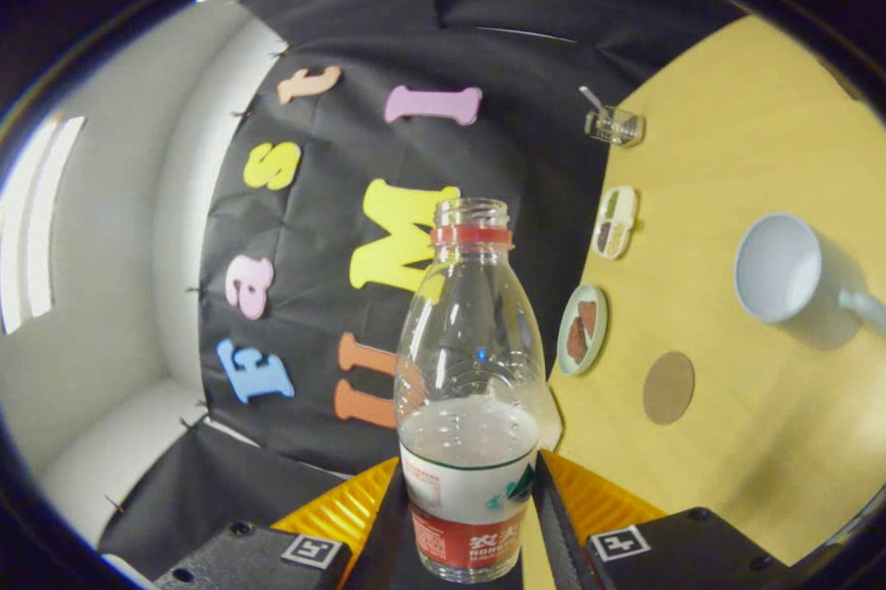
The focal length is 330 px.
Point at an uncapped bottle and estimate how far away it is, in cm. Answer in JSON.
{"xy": [469, 396], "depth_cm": 10.4}
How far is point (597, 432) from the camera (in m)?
0.51
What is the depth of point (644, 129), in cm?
49.7
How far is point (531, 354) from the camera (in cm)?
11.1
